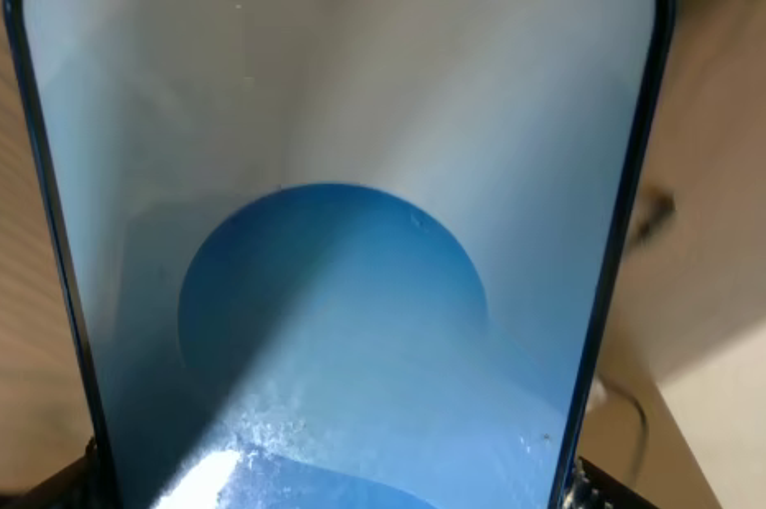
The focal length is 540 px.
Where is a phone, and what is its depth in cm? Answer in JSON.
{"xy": [339, 171], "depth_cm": 6.6}
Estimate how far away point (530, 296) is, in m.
0.072
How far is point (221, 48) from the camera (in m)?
0.060
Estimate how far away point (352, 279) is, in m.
0.071
